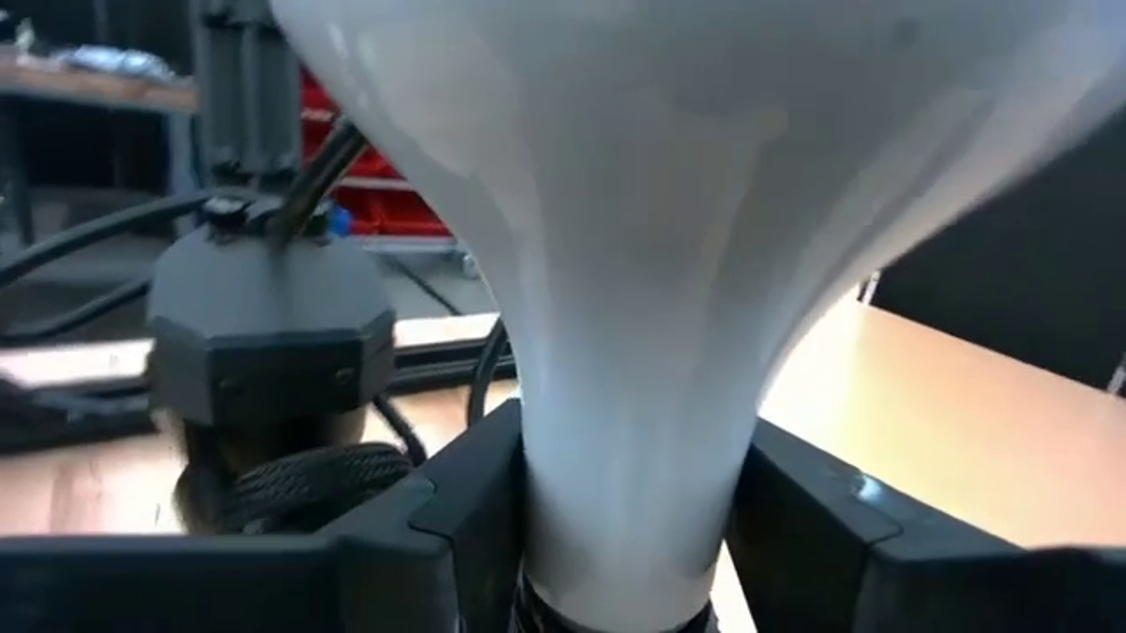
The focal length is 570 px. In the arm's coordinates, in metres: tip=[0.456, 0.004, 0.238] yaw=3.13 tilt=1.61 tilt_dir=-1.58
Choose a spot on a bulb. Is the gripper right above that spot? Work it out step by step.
Bulb: pixel (681, 159)
Spot straight below the gripper: below the image
Offset right in the image ≈ -0.004 m
Offset up in the image ≈ -0.044 m (measured parallel to the ground, though from here the point appears above the landing spot)
Image right, in the arm's axes = (cos(yaw), sin(yaw)) = (cos(3.13), sin(3.13)) = (-1.000, 0.012)
Image up, in the arm's axes = (-sin(yaw), cos(yaw)) = (-0.012, -1.000)
Move = offset right * image right + offset up * image up = -0.004 * (-1.000, 0.012) + (-0.044) * (-0.012, -1.000) = (0.005, 0.044) m
Target = tip + move = (0.456, 0.004) + (0.005, 0.044) = (0.461, 0.048) m
Length of the move = sqrt(0.005^2 + 0.044^2) = 0.044 m
Lined up (within 0.02 m)? 0.044 >= 0.02, so no
